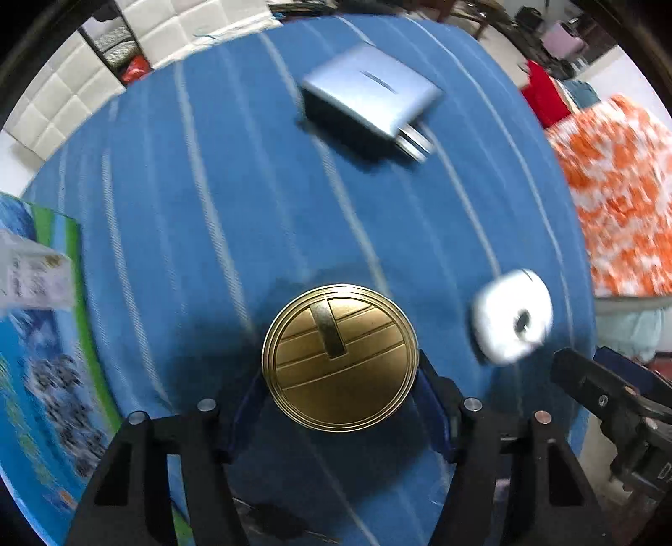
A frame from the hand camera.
**Question:** What's the camera's distance to the blue striped cloth located at (210,189)?
**Answer:** 12.5 cm.

**Question:** Camera-to-grey box located at (370,101) range?
**Answer:** 10.6 cm.

**Question:** camera to the point at (408,106) distance pls
**Answer:** 10.8 cm.

**Question:** How far off is the round brass tin located at (340,357) from whoever took this picture?
**Answer:** 9.6 cm.

**Question:** If I'm looking through this camera, how far away is the point at (331,76)?
**Answer:** 10.5 cm.

**Question:** Could you estimate how far the point at (347,341) is from the camera?
**Answer:** 9.7 cm.

